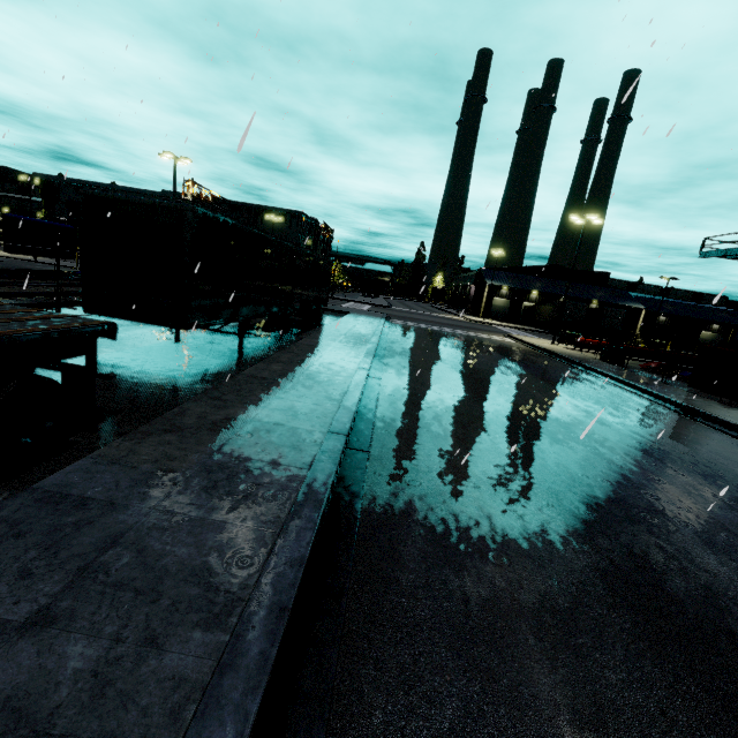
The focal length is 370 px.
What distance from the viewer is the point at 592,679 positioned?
2.86 metres

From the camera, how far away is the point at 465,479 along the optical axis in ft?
18.9

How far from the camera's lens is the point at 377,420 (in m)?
7.66

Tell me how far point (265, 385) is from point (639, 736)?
7.06 metres

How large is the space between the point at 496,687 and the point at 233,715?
6.06 ft

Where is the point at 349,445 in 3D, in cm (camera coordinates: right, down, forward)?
(-31, 127, 611)

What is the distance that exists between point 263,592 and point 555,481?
515cm

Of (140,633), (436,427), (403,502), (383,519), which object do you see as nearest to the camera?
(140,633)

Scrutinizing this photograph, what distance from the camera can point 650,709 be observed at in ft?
8.89

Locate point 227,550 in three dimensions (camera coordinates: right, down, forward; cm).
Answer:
(-123, 158, 321)

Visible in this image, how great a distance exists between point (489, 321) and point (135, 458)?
54248 millimetres

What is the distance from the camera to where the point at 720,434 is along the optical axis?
1105 centimetres

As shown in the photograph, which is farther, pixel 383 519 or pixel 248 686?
pixel 383 519

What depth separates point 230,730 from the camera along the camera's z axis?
1.96m

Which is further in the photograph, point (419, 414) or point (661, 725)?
point (419, 414)

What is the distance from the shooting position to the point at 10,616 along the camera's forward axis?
238 centimetres

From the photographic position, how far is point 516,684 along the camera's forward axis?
2.74 metres

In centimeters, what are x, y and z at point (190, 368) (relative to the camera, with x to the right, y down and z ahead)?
(-475, -2, 984)

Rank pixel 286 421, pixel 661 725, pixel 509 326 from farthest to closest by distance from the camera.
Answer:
1. pixel 509 326
2. pixel 286 421
3. pixel 661 725

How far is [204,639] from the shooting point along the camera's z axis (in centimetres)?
243

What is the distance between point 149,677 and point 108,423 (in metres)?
5.05

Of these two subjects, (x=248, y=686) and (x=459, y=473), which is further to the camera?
(x=459, y=473)

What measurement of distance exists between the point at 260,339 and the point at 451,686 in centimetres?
1405
